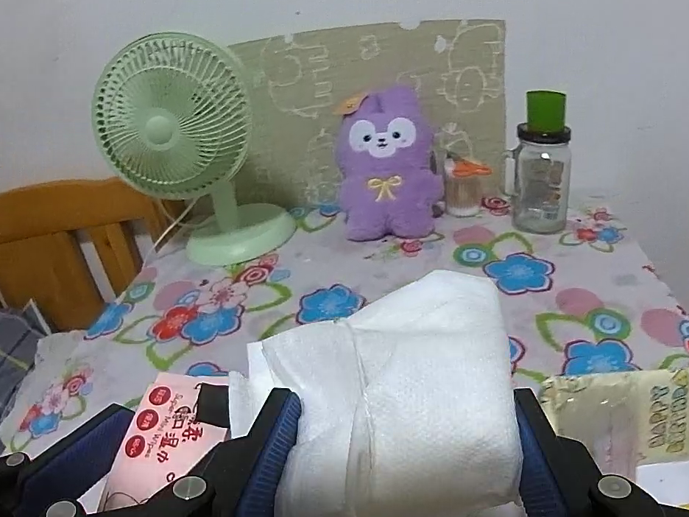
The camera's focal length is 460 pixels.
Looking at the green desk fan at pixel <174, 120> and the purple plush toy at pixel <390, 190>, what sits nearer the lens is the green desk fan.
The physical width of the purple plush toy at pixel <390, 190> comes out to 127 millimetres.
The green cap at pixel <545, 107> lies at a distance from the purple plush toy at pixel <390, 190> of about 228 millimetres.
